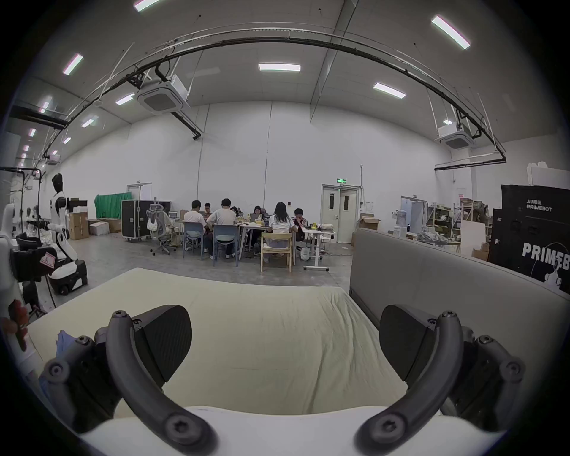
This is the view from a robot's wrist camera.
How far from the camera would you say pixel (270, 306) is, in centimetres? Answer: About 100.6 cm
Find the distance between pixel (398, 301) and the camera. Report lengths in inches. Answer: About 24.7 in
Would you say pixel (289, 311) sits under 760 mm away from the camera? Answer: No
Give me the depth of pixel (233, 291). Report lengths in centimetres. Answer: About 116.3 cm
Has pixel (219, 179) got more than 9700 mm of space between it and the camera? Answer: No
